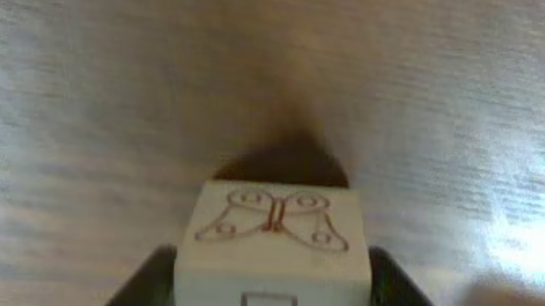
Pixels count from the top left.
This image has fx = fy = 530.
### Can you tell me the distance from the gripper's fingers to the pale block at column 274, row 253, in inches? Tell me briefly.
The gap is 0.5 inches.

